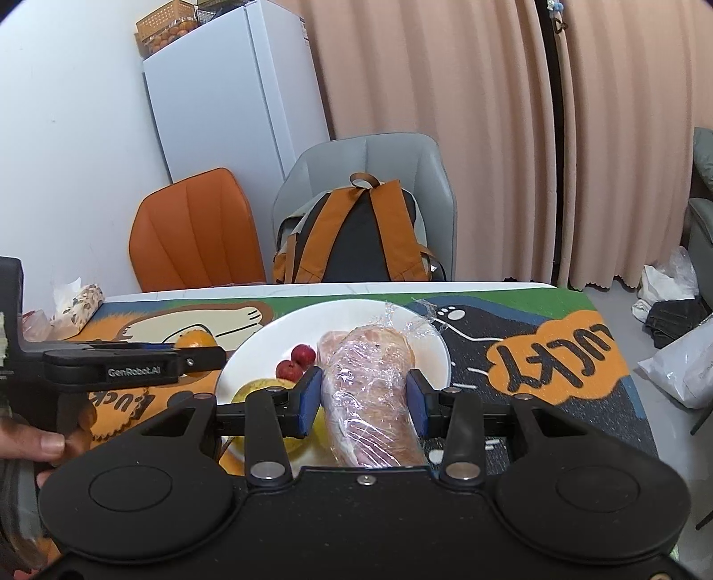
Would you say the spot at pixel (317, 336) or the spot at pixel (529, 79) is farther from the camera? spot at pixel (529, 79)
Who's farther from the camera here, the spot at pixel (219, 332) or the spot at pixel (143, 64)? spot at pixel (143, 64)
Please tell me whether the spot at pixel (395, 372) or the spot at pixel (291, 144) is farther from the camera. spot at pixel (291, 144)
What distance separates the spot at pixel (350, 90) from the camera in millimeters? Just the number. 1243
